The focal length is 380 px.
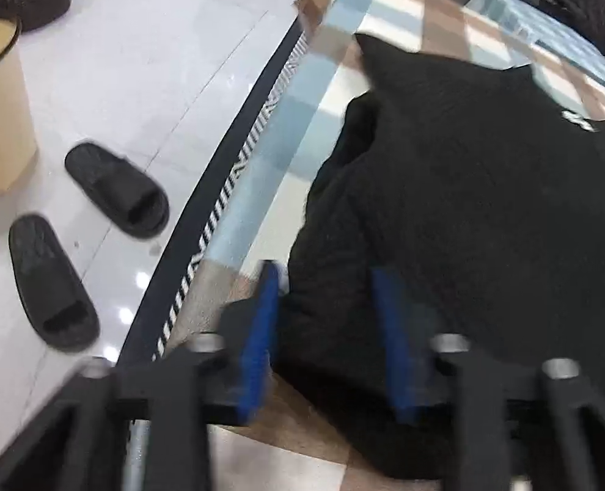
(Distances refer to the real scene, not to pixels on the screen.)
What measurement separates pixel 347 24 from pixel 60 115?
92.0cm

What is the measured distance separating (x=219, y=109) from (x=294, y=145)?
0.894 metres

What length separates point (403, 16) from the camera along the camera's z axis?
433 mm

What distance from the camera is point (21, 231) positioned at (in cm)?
66.5

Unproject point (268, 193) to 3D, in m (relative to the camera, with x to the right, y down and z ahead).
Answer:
(-0.020, -0.031, 0.224)

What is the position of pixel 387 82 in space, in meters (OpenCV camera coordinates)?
(0.069, -0.131, 0.282)

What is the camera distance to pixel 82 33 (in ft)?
3.594

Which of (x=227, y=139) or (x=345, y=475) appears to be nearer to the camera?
(x=345, y=475)

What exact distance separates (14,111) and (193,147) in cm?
48.4

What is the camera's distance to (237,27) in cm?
131.3

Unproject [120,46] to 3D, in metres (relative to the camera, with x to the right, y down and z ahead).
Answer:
(-0.672, -0.680, 1.104)

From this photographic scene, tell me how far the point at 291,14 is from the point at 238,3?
25.0 cm

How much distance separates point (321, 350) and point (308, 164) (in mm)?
136

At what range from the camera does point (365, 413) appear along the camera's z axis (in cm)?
15.1

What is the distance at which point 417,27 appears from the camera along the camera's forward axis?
0.422m

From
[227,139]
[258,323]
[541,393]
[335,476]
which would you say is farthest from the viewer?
[227,139]

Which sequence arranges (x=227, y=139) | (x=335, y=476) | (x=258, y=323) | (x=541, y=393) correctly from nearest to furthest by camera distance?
(x=541, y=393) < (x=258, y=323) < (x=335, y=476) < (x=227, y=139)

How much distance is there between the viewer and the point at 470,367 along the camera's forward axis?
0.073 m

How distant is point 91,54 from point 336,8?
1.085m

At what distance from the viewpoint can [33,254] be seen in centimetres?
64.9

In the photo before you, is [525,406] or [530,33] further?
[530,33]

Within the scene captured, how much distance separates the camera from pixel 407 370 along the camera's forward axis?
0.078 metres

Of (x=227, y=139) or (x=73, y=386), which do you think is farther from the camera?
(x=227, y=139)
